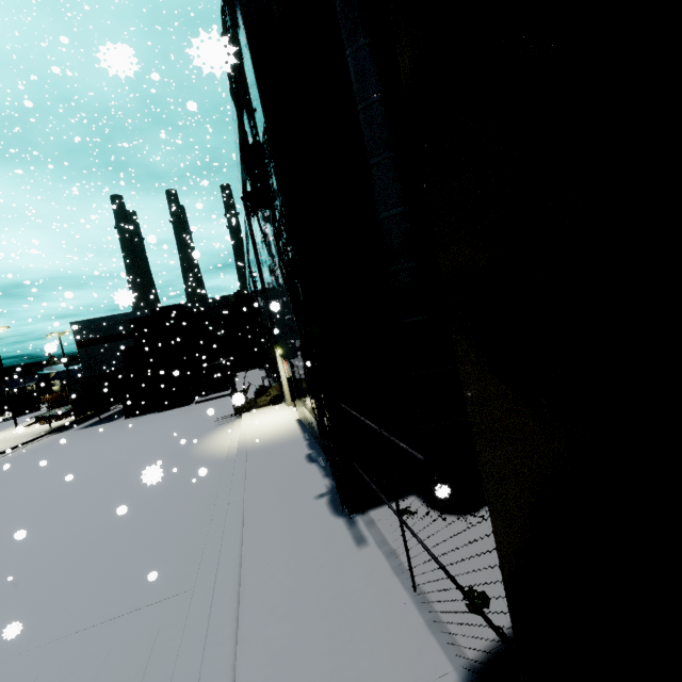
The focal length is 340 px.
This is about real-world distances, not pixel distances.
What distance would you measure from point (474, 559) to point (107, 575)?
6.36 meters

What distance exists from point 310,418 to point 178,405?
798 inches

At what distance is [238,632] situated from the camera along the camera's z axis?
3.98 meters

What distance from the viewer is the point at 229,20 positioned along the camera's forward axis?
6633 mm

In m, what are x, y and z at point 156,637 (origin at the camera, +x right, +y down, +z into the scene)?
(-2.44, 3.92, 4.50)

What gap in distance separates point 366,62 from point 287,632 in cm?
753

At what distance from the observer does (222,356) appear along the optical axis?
47.3 m

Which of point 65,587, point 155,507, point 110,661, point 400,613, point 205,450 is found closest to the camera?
point 400,613

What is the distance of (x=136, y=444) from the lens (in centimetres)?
1652

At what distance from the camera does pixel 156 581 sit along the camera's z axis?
5688 mm

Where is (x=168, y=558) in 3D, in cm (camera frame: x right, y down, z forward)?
(-316, 400, 627)

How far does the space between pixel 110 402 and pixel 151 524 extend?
23.7 m

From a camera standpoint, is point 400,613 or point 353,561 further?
point 353,561

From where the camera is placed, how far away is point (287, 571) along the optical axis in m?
4.84

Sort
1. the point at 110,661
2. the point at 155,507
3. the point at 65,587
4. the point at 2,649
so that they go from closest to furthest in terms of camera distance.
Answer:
the point at 110,661 → the point at 2,649 → the point at 65,587 → the point at 155,507

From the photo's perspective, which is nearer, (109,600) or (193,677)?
(193,677)

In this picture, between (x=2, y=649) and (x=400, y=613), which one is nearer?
(x=400, y=613)

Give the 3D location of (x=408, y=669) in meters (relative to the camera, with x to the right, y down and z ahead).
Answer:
(0.63, 3.04, 3.16)

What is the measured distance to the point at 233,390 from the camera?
17359mm

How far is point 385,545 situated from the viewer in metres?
4.95

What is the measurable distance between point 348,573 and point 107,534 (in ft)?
21.2

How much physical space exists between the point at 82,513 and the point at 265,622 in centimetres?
832

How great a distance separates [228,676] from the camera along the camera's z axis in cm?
343
